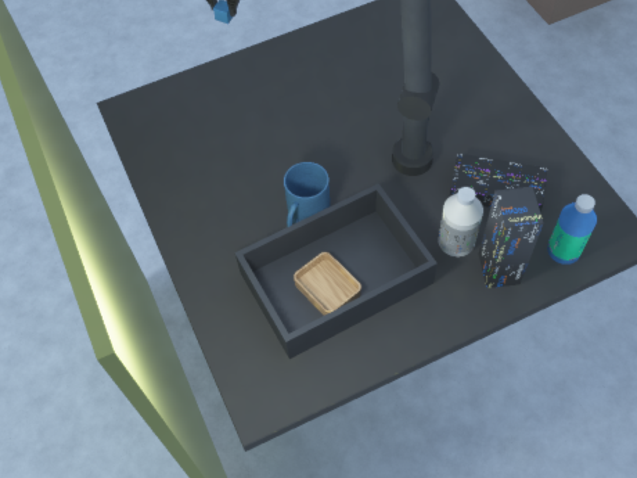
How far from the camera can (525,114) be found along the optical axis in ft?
5.20

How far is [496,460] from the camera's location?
6.475 feet

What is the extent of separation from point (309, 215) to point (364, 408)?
2.749 ft

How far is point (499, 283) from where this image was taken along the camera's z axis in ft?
4.47

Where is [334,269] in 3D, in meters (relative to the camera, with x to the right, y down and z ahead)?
(0.030, 0.057, 1.405)

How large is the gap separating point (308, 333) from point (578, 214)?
0.50 m

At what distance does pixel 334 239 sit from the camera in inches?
56.80

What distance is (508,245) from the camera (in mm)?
1249

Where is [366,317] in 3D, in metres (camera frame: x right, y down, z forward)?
(0.086, 0.142, 1.351)

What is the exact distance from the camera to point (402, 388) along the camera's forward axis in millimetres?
2090

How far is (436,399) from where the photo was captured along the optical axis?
2.07 metres

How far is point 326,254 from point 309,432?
0.81m

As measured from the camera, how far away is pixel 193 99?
1.65 m

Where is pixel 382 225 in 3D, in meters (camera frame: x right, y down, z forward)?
(0.124, -0.026, 1.454)

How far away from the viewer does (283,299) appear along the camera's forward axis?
138.0 centimetres

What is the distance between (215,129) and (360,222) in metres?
0.39
